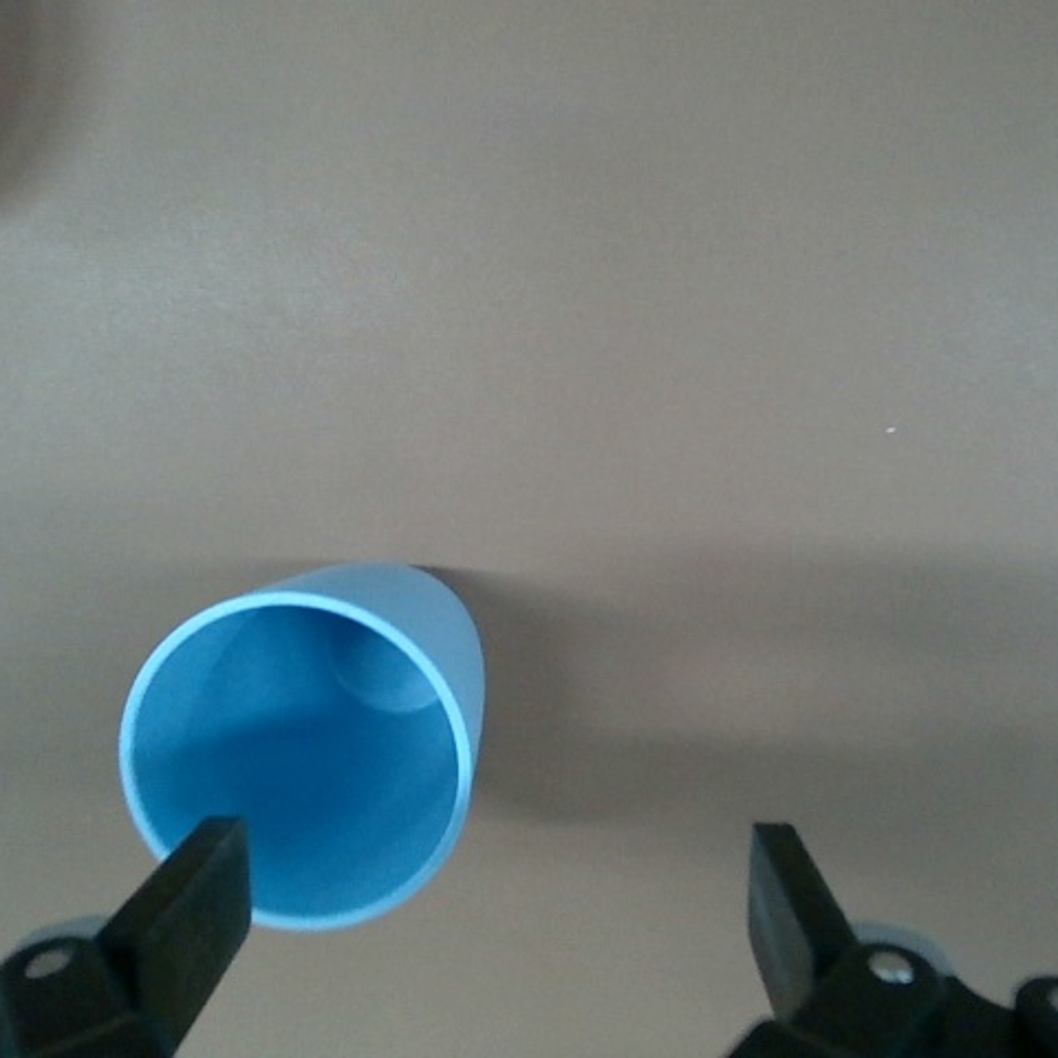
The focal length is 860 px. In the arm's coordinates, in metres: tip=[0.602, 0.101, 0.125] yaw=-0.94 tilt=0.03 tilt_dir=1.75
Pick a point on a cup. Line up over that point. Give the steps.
Cup: at (309, 706)
Going straight down, the gripper lands at: (539, 668)
Offset right in the image: about -0.073 m
Offset up in the image: about -0.007 m
Image right, in the arm's axes = (cos(yaw), sin(yaw)) = (cos(-0.94), sin(-0.94)) = (0.590, -0.808)
Image up, in the arm's axes = (-sin(yaw), cos(yaw)) = (0.808, 0.590)
Move = offset right * image right + offset up * image up = -0.073 * (0.590, -0.808) + (-0.007) * (0.808, 0.590) = (-0.049, 0.055) m
Target = tip + move = (0.602, 0.101) + (-0.049, 0.055) = (0.553, 0.156) m
Length of the move = sqrt((-0.049)^2 + 0.055^2) = 0.074 m
Lined up already (within 0.02 m)? 0.074 >= 0.02, so no
